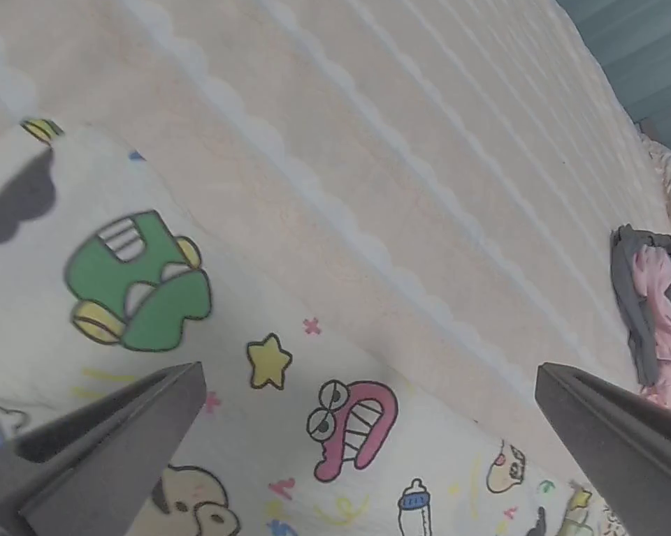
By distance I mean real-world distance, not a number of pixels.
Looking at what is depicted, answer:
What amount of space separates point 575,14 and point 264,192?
1.439 metres

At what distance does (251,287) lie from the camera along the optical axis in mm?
155

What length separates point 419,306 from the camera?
0.207 m

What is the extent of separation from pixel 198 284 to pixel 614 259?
0.517 m

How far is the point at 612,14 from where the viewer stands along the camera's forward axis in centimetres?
85.5

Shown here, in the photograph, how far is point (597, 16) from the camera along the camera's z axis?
0.888 m

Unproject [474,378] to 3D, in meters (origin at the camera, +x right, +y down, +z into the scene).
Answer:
(0.086, 0.072, 0.219)

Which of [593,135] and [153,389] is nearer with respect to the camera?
[153,389]

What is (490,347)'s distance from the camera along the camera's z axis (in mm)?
234

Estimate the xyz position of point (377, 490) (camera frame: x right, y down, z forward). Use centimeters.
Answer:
(1.8, 10.9, 16.5)

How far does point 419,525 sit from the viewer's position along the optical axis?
172 millimetres

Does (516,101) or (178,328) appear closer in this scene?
(178,328)

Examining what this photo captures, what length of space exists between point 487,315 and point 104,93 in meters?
0.255

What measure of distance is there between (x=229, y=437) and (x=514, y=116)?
387 mm

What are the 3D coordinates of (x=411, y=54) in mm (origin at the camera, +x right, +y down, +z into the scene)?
(61, -173, 259)

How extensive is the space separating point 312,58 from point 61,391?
208 mm

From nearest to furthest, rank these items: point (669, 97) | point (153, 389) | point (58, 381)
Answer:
point (153, 389) → point (58, 381) → point (669, 97)

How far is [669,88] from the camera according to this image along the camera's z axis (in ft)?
3.206

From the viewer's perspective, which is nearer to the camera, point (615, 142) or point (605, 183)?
point (605, 183)

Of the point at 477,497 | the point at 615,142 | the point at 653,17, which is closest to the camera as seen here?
the point at 477,497

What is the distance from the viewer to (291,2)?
19.8cm

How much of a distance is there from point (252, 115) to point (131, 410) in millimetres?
144

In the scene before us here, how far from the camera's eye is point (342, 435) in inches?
6.41
